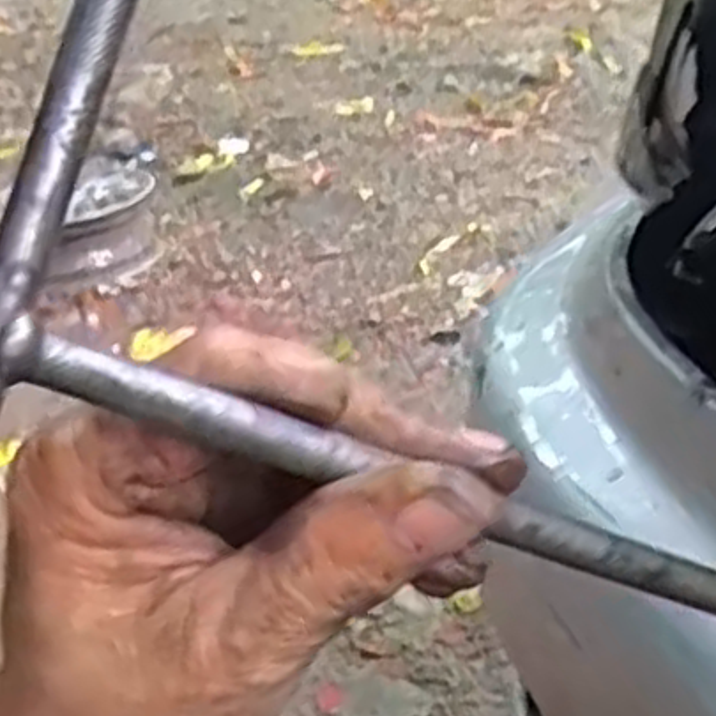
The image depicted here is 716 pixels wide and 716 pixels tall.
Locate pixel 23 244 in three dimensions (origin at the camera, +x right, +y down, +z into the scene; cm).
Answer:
(-5.3, -1.8, 18.3)

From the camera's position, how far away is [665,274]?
1.641ft

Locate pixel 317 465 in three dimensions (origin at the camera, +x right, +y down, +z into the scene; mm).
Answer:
(-7, 20, 207)

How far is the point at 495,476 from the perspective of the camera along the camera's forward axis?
0.738 feet

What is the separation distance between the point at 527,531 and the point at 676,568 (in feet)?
0.12

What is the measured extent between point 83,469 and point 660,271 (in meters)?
0.34

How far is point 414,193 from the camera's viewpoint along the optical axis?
2.93m

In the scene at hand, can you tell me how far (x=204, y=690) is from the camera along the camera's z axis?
0.21 meters

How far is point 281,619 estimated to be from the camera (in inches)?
8.07

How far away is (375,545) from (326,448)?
1.9cm

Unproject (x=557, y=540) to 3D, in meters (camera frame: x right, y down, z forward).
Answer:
(0.038, 0.036, 0.228)

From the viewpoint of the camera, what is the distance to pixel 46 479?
0.21m

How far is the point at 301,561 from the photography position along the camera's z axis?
0.20m

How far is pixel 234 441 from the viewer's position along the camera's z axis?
0.20 meters

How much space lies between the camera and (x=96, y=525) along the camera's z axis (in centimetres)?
21.2

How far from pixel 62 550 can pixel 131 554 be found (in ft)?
0.04
